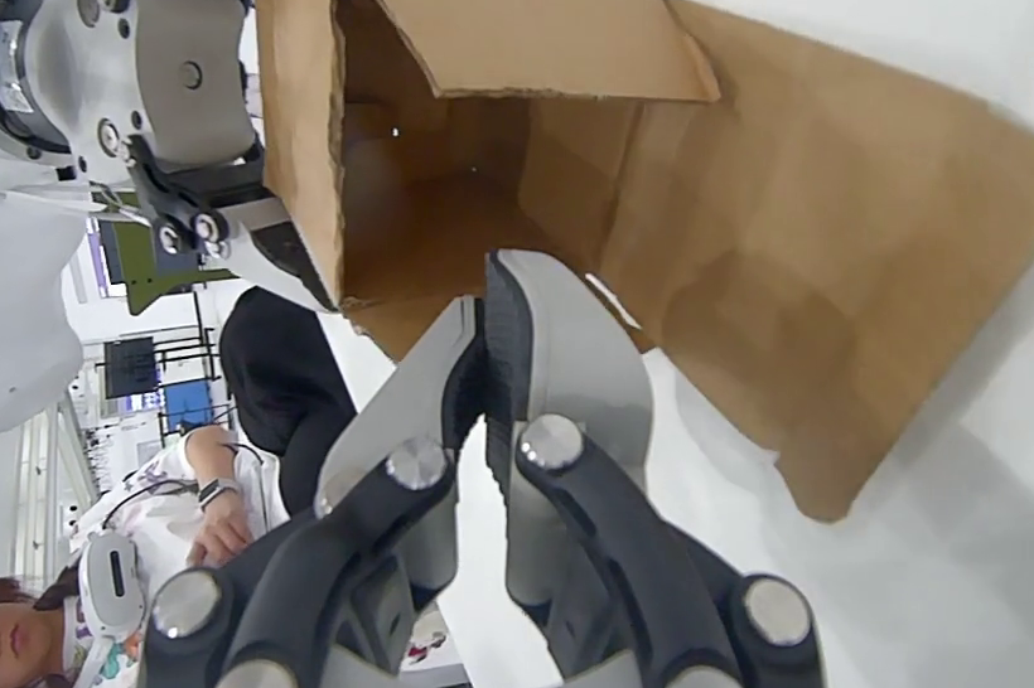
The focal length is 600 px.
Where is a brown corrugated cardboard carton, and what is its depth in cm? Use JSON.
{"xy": [812, 219], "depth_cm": 12.4}
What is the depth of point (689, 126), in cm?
14.8
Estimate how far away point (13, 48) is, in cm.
18.0
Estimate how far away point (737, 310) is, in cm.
14.4
